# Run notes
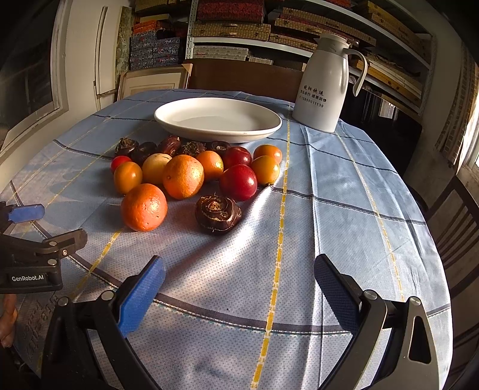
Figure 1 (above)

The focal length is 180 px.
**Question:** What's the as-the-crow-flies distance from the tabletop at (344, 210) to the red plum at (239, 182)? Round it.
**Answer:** 0.15 metres

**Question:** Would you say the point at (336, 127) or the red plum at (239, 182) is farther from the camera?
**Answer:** The point at (336, 127)

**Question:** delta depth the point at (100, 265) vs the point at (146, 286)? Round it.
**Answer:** 0.04 metres

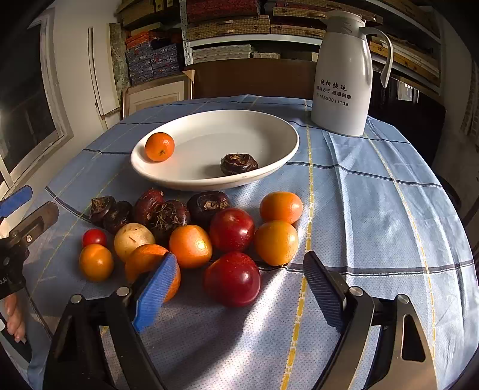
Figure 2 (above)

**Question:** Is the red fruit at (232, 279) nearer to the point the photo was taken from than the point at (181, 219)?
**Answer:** Yes

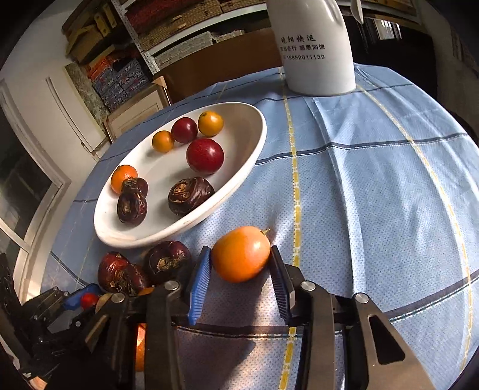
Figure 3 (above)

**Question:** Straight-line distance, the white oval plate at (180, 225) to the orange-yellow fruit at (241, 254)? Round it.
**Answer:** 0.05 metres

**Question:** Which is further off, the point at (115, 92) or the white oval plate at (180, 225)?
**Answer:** The point at (115, 92)

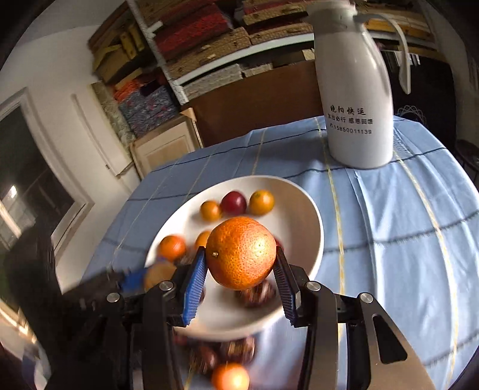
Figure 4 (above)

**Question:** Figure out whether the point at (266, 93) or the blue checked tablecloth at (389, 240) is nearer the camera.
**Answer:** The blue checked tablecloth at (389, 240)

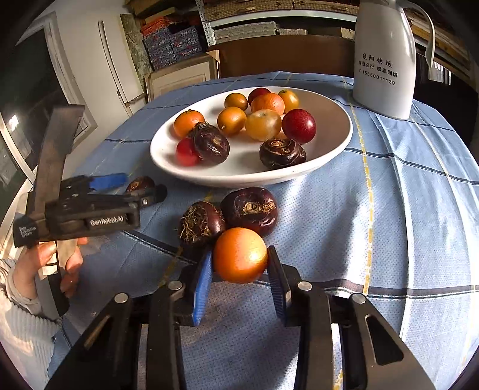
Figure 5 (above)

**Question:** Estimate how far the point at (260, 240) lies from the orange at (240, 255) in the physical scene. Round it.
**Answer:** 0.02 metres

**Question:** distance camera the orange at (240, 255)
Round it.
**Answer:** 0.10 metres

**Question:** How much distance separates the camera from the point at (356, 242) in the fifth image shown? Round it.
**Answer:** 0.12 metres

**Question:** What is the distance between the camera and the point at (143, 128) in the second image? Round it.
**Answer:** 0.42 metres

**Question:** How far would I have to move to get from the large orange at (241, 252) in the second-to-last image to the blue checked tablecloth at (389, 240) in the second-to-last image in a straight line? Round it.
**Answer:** 0.20 metres

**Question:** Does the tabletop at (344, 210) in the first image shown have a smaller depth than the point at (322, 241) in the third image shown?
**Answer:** No

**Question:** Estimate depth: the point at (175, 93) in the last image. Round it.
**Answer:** 0.51 metres

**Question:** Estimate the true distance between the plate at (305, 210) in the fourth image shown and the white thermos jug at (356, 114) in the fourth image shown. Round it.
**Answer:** 0.17 metres

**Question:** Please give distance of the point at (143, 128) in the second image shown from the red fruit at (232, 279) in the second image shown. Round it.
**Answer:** 0.48 metres

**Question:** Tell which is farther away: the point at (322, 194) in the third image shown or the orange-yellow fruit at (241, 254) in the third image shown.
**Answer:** The point at (322, 194) in the third image shown

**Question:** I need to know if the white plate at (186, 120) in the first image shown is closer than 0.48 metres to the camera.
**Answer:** Yes

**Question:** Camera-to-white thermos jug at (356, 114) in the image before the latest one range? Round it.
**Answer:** 0.21 metres

